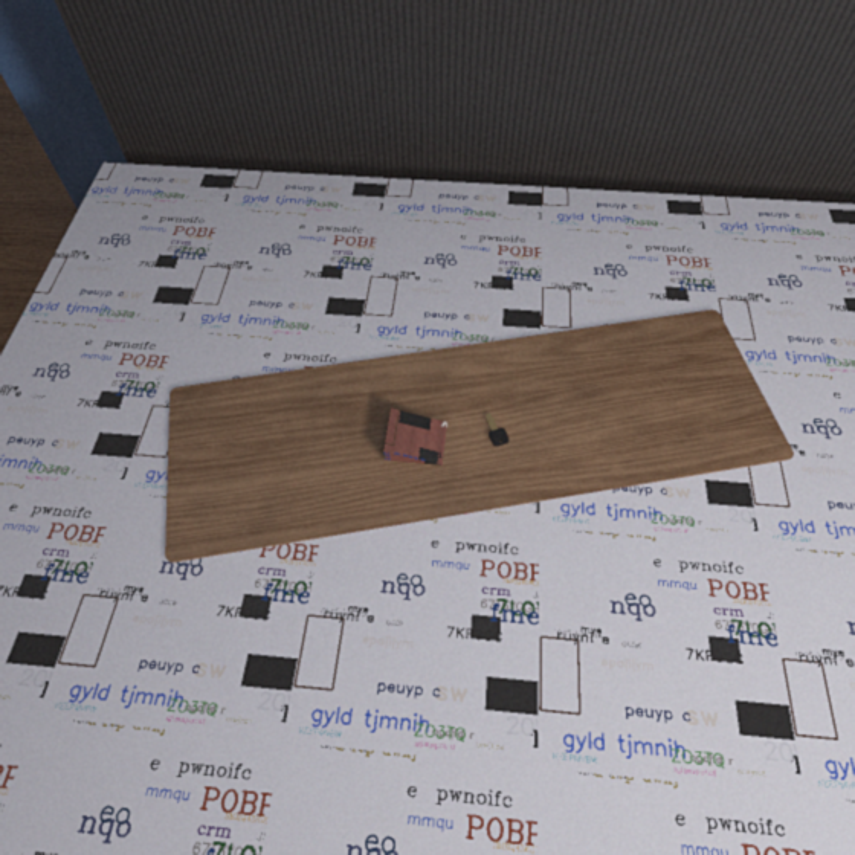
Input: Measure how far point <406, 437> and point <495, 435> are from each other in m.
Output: 0.10
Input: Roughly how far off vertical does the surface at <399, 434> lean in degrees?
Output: 73
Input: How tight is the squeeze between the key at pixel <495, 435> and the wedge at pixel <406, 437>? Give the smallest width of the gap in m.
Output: 0.04
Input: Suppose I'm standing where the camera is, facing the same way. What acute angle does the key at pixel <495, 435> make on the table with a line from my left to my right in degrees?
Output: 71
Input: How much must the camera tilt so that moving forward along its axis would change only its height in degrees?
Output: 32
